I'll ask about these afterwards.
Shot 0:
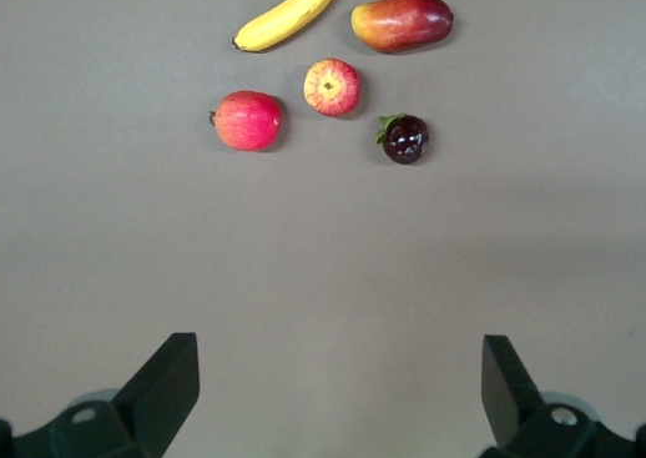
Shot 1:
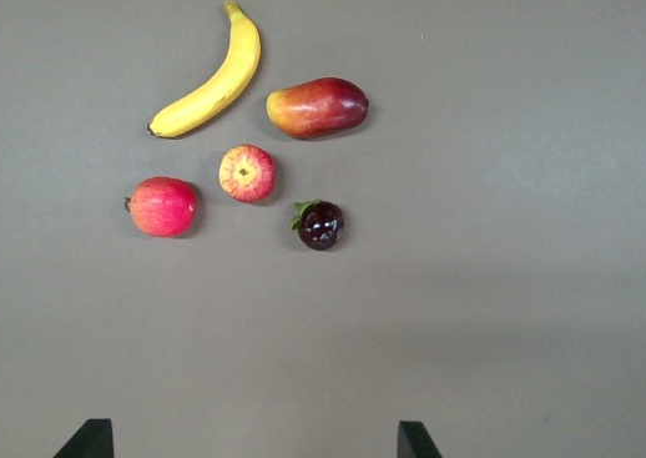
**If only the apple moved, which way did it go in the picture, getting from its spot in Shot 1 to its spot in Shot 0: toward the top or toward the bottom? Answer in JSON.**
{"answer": "toward the top"}

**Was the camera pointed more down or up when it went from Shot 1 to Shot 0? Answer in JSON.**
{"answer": "down"}

